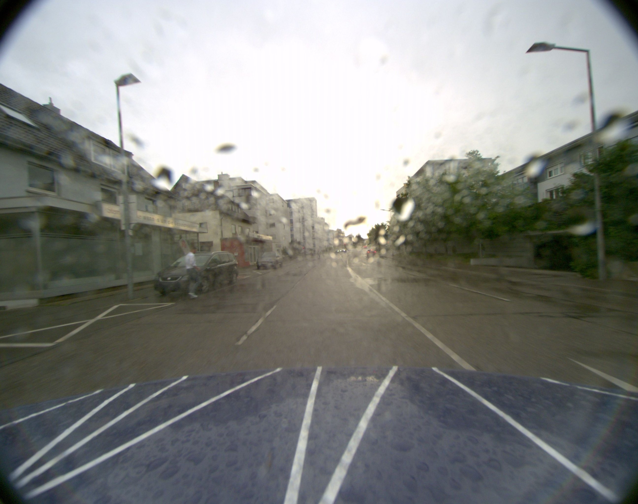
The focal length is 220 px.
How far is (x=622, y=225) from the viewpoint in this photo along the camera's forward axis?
7623 mm

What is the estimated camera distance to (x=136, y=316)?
6428 mm

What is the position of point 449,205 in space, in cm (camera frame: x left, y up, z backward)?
(-1040, 394, -1804)

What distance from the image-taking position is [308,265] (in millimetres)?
26644

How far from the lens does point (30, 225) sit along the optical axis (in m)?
8.95

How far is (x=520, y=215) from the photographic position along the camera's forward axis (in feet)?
50.2

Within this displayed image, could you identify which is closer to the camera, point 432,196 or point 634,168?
point 634,168

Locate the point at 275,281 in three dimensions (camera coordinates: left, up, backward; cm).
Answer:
(272, -160, -1346)

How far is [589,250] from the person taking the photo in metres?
8.46

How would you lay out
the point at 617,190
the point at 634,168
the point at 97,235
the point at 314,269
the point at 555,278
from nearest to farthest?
1. the point at 634,168
2. the point at 617,190
3. the point at 555,278
4. the point at 97,235
5. the point at 314,269

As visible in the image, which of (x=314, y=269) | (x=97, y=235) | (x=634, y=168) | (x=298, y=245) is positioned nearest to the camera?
(x=634, y=168)

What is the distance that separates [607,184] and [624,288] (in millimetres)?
3633

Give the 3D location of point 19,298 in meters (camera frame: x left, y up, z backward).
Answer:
(9.76, -1.43, -7.26)

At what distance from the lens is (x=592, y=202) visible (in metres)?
8.18

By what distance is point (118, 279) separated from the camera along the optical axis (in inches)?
394

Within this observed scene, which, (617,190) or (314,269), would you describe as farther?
(314,269)

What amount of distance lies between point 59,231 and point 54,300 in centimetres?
592

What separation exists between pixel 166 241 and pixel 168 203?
3.19m

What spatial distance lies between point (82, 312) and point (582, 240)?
17.6 metres

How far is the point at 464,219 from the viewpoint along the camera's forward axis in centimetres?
1881

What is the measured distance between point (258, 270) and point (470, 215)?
19.5 metres

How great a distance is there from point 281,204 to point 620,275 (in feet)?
166

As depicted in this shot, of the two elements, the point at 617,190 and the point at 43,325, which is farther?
the point at 617,190
